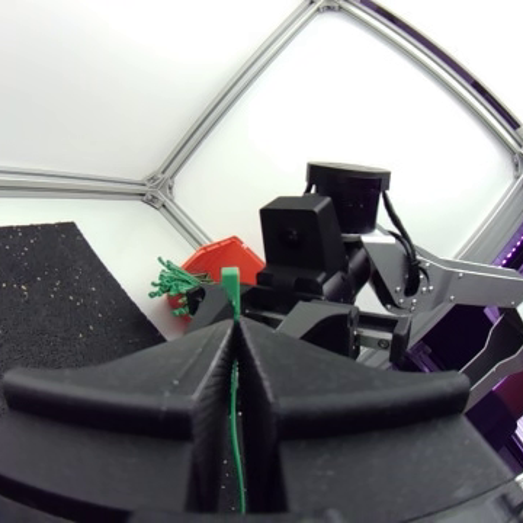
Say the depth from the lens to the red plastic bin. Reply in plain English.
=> The red plastic bin lies at roughly 71.5 cm from the camera.
